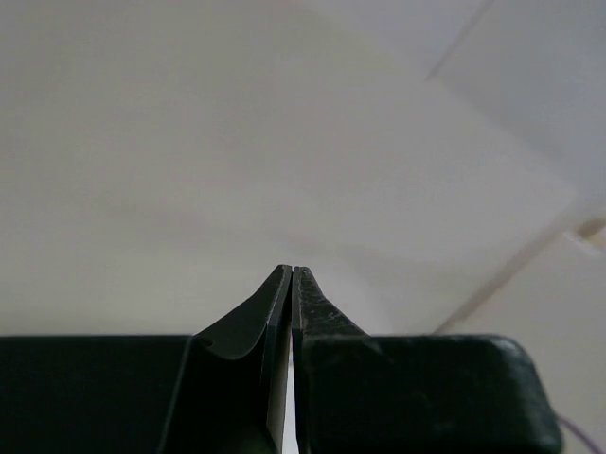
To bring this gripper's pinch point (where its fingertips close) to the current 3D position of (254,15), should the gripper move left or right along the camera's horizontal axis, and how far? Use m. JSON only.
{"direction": "left", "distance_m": 0.040}

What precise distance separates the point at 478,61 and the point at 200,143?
0.349 meters

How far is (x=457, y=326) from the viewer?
0.957m

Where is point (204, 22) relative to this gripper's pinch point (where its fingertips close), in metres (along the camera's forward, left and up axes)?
(0.171, 0.082, 0.200)

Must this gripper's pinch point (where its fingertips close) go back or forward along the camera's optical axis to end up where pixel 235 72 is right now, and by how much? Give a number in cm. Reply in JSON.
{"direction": "forward", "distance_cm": 20.9}

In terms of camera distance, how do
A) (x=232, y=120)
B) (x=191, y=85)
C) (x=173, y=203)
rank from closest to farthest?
(x=191, y=85) → (x=232, y=120) → (x=173, y=203)

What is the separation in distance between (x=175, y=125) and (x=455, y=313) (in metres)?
0.839

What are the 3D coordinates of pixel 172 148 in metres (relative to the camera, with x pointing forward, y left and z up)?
(0.391, 0.141, 0.089)

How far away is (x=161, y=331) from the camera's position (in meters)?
0.605

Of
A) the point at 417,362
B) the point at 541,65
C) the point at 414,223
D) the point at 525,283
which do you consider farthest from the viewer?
the point at 525,283

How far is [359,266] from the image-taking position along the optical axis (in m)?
0.658

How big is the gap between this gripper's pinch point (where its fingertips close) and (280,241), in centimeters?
39.9

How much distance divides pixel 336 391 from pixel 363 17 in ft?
1.343

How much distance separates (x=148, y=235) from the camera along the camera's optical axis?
0.460 m

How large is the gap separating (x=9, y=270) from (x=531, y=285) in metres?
0.943

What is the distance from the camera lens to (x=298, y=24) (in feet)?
1.141

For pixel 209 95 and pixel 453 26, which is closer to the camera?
pixel 209 95

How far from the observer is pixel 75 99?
32.9 cm

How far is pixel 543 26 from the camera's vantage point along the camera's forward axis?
45.1 cm

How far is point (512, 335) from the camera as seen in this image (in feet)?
2.754

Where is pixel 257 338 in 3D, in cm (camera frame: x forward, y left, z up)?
(7.6, 1.0, -2.2)

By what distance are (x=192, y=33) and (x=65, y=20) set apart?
9.6 cm

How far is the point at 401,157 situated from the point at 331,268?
0.224 metres

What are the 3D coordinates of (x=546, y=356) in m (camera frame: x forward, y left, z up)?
(0.775, -0.510, -0.262)

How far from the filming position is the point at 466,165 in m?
0.570

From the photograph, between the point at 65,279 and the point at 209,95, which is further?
the point at 65,279

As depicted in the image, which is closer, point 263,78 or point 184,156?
point 263,78
